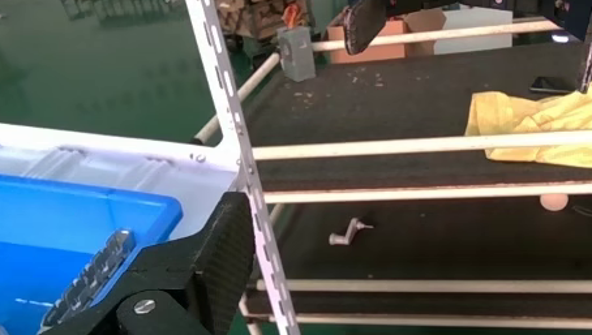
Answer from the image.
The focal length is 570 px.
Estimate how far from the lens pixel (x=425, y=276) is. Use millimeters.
around 1536 mm
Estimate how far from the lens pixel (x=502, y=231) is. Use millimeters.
around 1658 mm
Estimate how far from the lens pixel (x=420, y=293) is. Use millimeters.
around 1532 mm
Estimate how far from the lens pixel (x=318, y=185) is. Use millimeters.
around 1287 mm
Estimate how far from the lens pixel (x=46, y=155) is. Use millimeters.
around 768 mm
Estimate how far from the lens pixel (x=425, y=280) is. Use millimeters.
around 1524 mm
